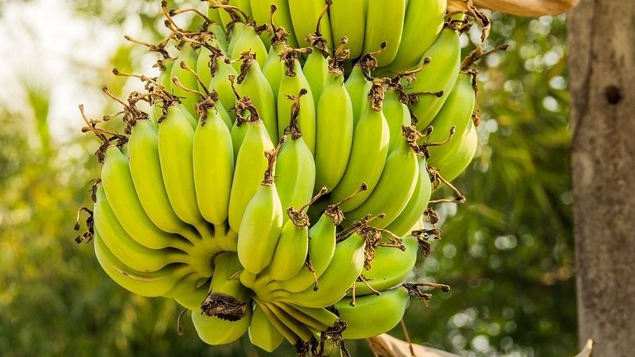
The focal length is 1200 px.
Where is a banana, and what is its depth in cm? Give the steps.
Pixel: (261, 220)
Opposite edges: (250, 273), (281, 138)
Size in pixels = sqrt((281 - 250)^2 + (273 - 138)^2) = 139 px
Physical size ≈ 11.2 cm
Distance = focal length * physical size / size in pixels = 1200 * 11.2 / 139 = 96.7 cm
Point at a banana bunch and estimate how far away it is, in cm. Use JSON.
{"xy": [288, 138], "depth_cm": 100.9}
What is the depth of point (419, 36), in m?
1.135
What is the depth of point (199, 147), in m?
1.014
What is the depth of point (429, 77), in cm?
112.9
